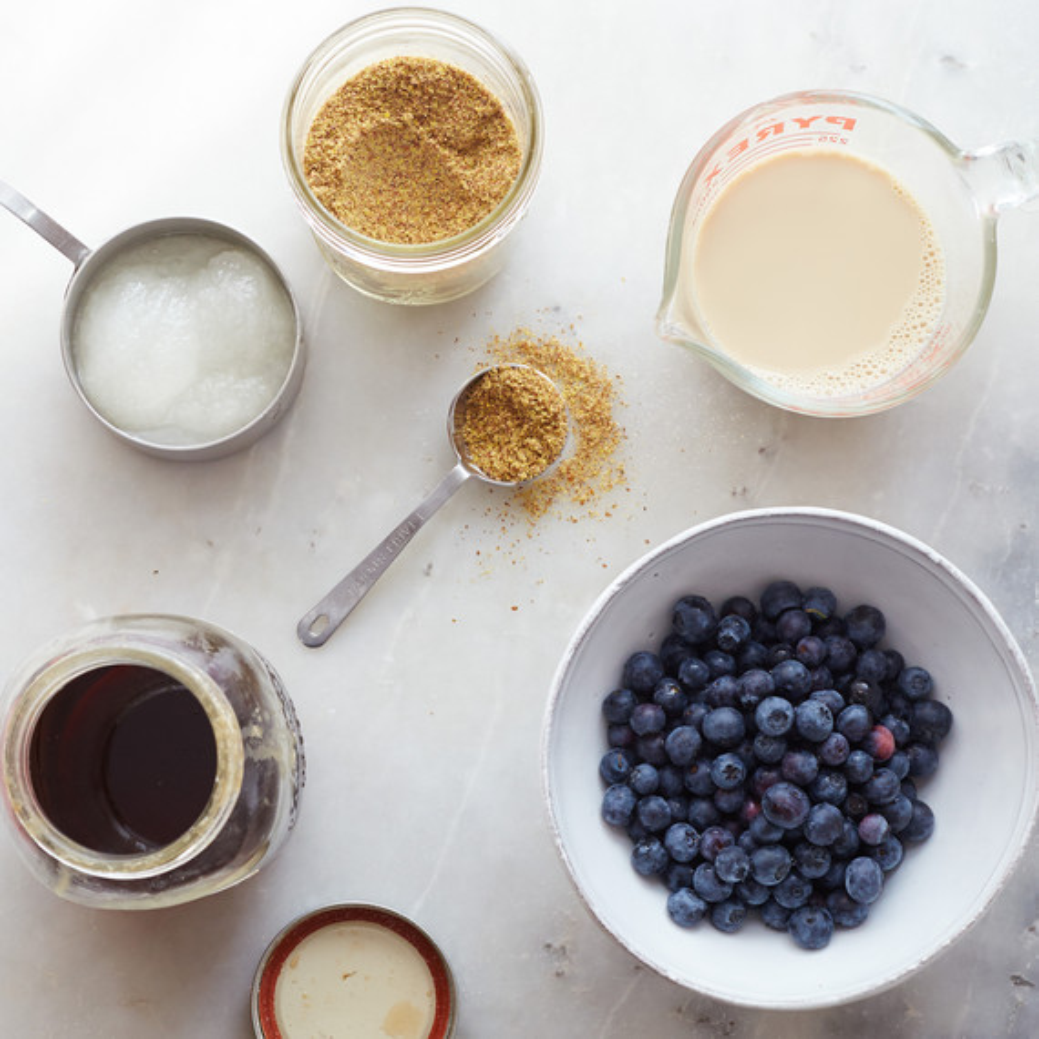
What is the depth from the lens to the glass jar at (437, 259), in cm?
57.0
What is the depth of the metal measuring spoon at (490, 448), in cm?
58.7
